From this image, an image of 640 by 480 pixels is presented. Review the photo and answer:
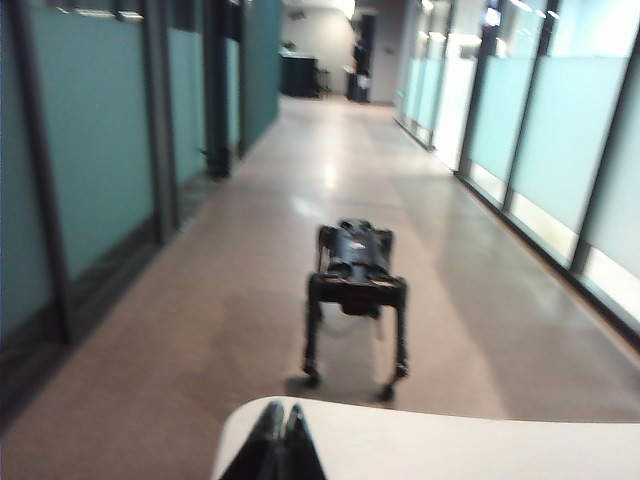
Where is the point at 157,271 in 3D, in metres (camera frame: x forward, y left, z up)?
(2.308, 0.866, -0.153)

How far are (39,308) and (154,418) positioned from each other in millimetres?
524

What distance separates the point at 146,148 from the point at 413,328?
1.536 m

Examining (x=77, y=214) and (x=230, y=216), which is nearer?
(x=77, y=214)

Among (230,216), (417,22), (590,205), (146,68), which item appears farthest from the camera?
(417,22)

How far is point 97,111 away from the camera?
5.788 ft

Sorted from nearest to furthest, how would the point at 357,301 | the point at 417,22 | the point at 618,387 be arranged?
the point at 357,301, the point at 618,387, the point at 417,22

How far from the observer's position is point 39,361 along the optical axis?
1.508 meters

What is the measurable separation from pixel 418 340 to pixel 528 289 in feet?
2.790

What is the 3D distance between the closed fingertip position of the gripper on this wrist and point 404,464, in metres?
0.335

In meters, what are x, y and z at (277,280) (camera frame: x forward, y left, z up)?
(2.298, 0.258, -0.199)

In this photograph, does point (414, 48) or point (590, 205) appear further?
point (414, 48)

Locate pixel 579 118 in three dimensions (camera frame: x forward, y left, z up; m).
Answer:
(2.518, -1.384, 0.677)

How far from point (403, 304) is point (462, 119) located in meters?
3.675

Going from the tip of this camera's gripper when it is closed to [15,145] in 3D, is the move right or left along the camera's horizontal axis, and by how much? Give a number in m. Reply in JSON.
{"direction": "left", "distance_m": 0.879}

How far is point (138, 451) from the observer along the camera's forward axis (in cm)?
127.6

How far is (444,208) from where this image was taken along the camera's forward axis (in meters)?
3.622

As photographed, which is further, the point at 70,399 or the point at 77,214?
the point at 77,214

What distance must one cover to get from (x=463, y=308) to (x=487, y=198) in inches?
73.76

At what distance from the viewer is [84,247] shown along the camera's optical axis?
1762 millimetres

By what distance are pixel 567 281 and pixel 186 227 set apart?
89.03 inches

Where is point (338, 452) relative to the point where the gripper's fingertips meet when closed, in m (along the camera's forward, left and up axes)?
(0.296, -0.018, -0.143)

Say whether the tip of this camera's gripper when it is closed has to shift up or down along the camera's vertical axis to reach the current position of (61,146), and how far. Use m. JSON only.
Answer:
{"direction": "up", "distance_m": 0.359}

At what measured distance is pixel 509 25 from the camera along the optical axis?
351.4 cm

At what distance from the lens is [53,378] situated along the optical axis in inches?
60.06

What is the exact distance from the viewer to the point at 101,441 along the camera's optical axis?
1.301 meters

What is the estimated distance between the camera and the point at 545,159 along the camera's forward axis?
2.869 m
